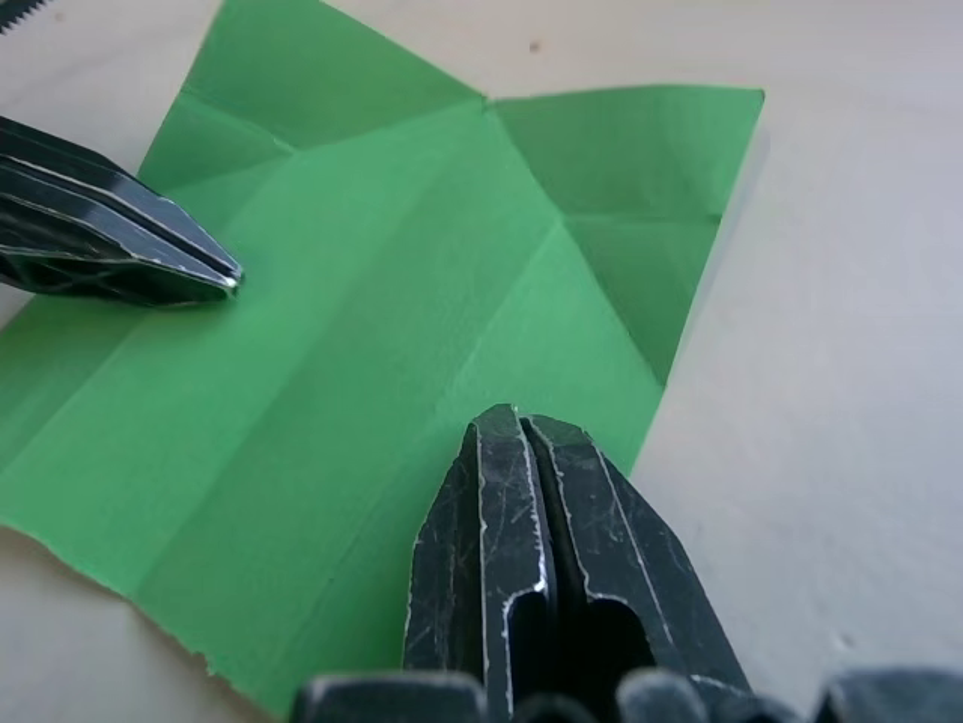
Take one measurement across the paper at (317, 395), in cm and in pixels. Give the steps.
Actual size ≈ 14.1 cm
Edge pixels: (162, 625), (518, 101)
Size in pixels = √((518 - 162)² + (625 - 101)²) = 633 px
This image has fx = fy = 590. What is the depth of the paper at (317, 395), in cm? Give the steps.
Depth = focal length · actual size / size in pixels = 590 · 14.1 / 633 = 13.1 cm
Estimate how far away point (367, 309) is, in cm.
12.9
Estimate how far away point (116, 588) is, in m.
0.102
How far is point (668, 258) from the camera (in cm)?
12.3
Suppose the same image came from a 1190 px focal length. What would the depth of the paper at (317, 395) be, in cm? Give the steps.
Depth = focal length · actual size / size in pixels = 1190 · 14.1 / 633 = 26.5 cm
